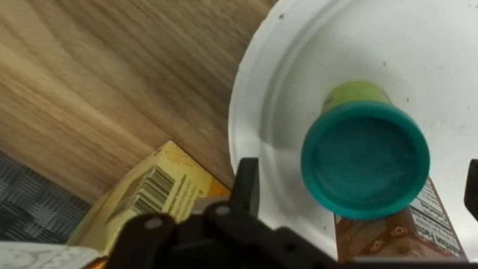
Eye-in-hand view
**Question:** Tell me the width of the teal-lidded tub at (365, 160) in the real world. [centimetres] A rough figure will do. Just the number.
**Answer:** 5

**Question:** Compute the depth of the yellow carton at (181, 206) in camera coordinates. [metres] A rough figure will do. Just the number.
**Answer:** 0.19

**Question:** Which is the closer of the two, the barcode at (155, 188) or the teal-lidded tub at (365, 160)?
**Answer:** teal-lidded tub

